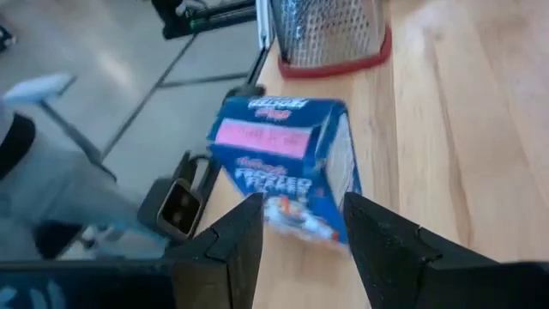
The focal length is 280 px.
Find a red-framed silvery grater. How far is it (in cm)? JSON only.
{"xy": [330, 34], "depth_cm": 33.4}
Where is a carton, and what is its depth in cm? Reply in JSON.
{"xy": [287, 159], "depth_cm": 13.1}
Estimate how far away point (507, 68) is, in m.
0.279
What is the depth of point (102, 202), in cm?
82.9
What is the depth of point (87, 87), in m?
2.686
